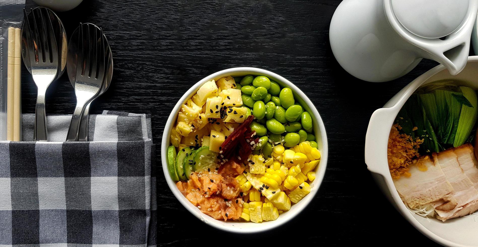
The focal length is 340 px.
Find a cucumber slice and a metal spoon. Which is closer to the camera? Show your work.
Cucumber slice: pixel (172, 163), depth ≈ 30.5 cm
Metal spoon: pixel (73, 77), depth ≈ 33.7 cm
Comparison: 30.5 < 33.7
Answer: cucumber slice
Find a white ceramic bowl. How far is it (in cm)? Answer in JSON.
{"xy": [296, 207], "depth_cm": 31.0}
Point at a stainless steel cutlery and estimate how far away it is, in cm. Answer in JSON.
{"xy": [40, 59], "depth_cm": 33.2}
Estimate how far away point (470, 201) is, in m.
0.332
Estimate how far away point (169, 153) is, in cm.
30.8
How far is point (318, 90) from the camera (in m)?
0.352
